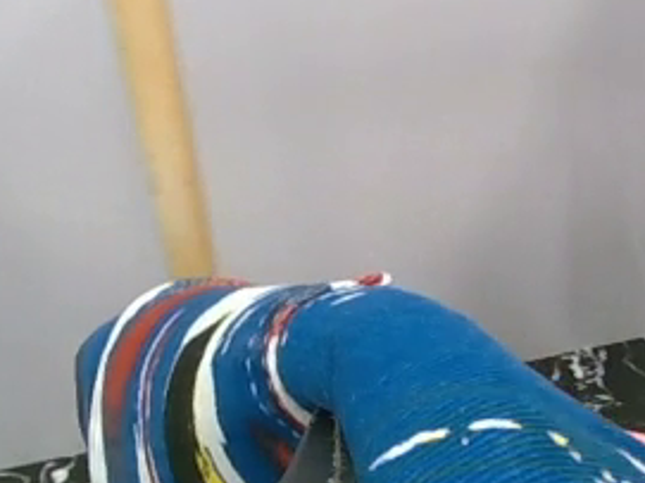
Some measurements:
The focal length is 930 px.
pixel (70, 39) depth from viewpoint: 69.9 centimeters
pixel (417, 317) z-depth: 13.1 centimeters
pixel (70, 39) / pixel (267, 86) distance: 14.8 centimeters
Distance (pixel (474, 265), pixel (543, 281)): 7.7 centimeters
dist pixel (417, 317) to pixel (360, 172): 66.5 centimeters
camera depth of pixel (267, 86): 74.1 centimeters
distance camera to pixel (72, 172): 74.8 centimeters
